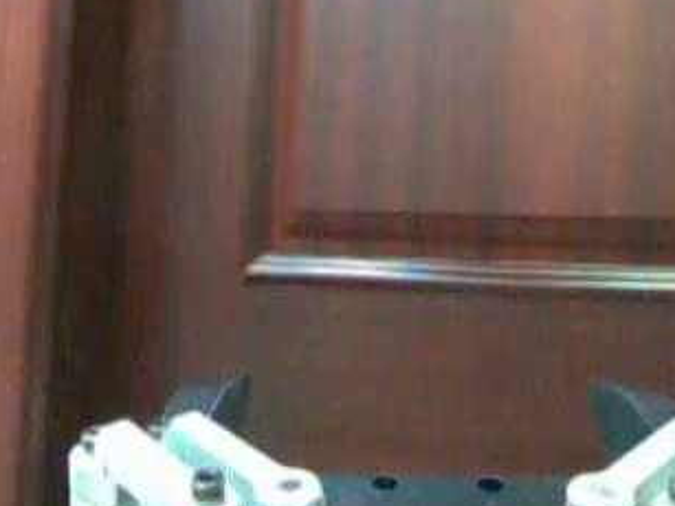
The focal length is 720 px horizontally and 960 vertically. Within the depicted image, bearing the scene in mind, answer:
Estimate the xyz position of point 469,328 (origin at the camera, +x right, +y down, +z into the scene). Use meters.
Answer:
(0.108, 0.045, 0.589)

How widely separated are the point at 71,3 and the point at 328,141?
22.7 cm

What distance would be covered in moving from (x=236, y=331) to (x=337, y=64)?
0.196 metres

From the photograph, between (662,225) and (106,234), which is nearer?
(662,225)

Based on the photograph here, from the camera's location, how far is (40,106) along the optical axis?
57.7 centimetres

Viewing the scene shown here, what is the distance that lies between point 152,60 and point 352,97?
0.636ft

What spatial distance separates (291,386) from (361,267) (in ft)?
0.318

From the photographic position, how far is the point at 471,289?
58.9cm

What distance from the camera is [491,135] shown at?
0.592 m

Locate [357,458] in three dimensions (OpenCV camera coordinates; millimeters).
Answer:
(17, 124, 601)

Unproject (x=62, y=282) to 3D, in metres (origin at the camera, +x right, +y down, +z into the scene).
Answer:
(-0.218, 0.016, 0.591)

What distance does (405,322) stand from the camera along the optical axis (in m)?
0.604

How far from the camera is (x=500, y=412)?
58.1 cm

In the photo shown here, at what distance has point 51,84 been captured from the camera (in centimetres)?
57.9

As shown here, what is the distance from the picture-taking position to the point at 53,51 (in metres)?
0.580

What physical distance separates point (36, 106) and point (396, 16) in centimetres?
29.9

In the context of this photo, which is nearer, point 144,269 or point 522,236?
point 522,236

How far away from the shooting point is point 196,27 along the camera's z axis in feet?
2.175

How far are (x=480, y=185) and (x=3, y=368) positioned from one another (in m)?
0.387

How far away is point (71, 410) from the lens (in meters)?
0.608

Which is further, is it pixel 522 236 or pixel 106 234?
pixel 106 234
